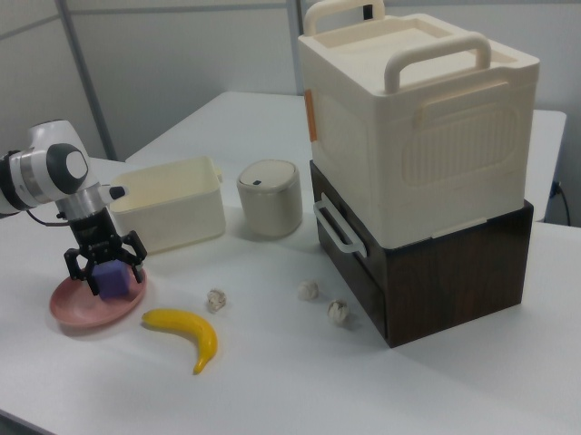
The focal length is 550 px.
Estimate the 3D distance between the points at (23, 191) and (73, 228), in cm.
15.4
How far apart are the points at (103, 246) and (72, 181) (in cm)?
18.7
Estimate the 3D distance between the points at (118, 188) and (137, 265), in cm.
15.9
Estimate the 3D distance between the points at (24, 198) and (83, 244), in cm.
16.2
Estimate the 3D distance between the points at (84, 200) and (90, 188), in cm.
2.6
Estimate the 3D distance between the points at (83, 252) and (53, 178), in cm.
21.9
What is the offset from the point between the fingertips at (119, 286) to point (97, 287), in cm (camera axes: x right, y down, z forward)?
-4.5, 0.2, 0.3
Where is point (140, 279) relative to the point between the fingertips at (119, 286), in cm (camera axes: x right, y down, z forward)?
4.5, -1.6, -1.1
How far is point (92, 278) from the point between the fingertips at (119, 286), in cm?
5.6
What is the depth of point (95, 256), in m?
1.078
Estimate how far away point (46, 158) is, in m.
0.908
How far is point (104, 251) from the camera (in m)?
1.075
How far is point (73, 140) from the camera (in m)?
1.005
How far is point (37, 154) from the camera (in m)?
0.914
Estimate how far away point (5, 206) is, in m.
0.927
